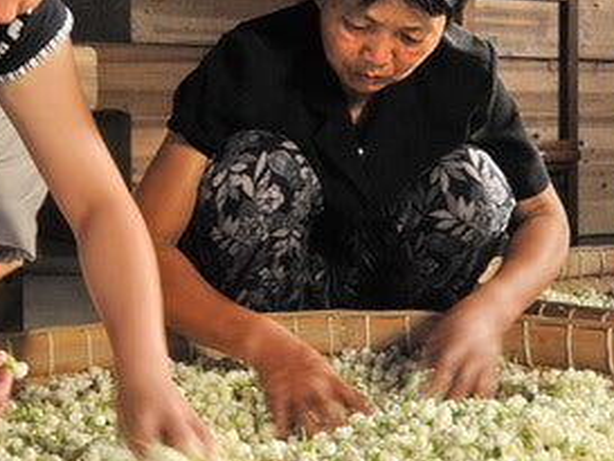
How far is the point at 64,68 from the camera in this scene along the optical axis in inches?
57.7

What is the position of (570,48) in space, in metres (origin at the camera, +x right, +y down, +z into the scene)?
(0.75, -0.52, 3.50)

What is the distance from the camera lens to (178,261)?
1.65 m

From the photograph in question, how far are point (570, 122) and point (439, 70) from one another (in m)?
1.77

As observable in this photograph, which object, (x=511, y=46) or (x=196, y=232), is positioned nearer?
(x=196, y=232)

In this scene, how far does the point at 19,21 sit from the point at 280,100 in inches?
18.4

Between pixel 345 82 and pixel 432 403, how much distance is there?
1.76 feet

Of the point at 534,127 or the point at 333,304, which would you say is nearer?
the point at 333,304

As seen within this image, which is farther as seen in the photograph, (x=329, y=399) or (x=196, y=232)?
(x=196, y=232)

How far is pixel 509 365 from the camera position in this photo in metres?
1.72

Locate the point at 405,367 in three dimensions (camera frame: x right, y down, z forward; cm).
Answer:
(14, 19, 165)

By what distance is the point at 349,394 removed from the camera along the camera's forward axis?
4.71ft

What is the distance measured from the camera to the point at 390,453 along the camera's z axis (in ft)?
4.13

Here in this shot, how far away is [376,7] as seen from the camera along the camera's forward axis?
1.54 meters

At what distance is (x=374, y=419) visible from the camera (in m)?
1.37

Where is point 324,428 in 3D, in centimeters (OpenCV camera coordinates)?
(2, 23, 142)

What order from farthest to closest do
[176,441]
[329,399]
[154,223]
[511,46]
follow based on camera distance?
1. [511,46]
2. [154,223]
3. [329,399]
4. [176,441]

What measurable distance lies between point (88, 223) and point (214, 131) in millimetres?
417

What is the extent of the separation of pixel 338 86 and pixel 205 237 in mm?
296

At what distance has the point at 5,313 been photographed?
7.62 feet

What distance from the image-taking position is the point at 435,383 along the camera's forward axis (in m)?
1.57

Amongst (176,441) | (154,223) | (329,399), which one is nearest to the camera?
(176,441)

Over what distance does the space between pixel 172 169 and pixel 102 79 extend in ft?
4.69
